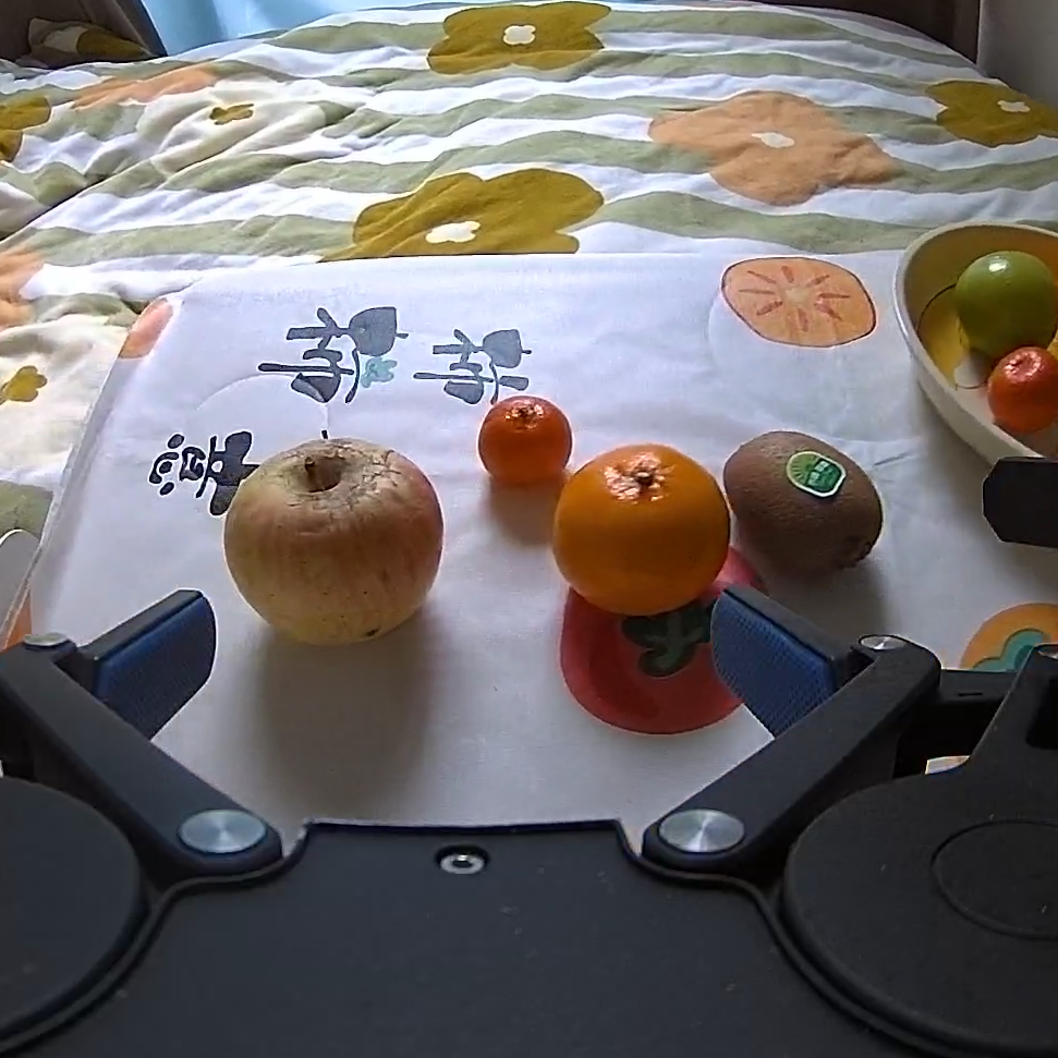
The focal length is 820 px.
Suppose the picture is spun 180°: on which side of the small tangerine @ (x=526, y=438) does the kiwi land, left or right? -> left
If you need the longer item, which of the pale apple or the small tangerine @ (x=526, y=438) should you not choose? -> the small tangerine
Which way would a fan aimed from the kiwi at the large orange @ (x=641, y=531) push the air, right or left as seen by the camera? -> left
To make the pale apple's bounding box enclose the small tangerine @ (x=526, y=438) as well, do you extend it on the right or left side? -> right
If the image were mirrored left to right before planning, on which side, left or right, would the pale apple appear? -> right
